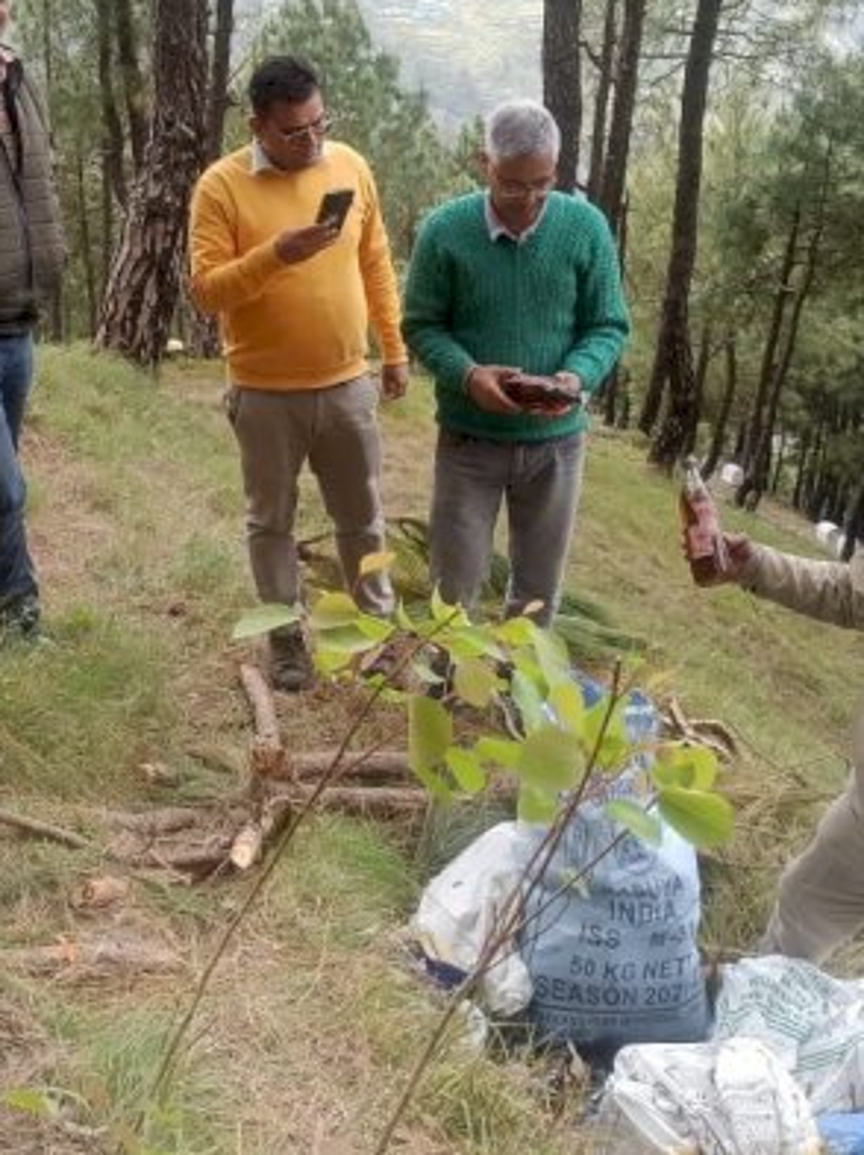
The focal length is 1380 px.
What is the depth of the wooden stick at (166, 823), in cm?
320.5
